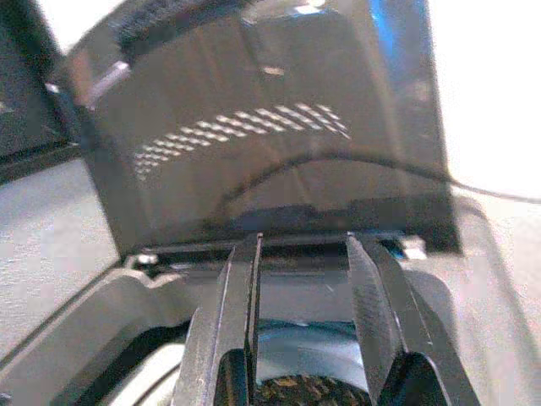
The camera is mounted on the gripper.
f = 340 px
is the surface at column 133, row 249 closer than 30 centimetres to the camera No
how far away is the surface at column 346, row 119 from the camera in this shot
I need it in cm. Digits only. 31.8
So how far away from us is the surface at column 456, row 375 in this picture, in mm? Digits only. 62
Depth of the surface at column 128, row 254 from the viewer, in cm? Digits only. 48.0
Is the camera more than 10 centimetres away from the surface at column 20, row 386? Yes
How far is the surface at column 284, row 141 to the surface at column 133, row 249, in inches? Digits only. 10.9
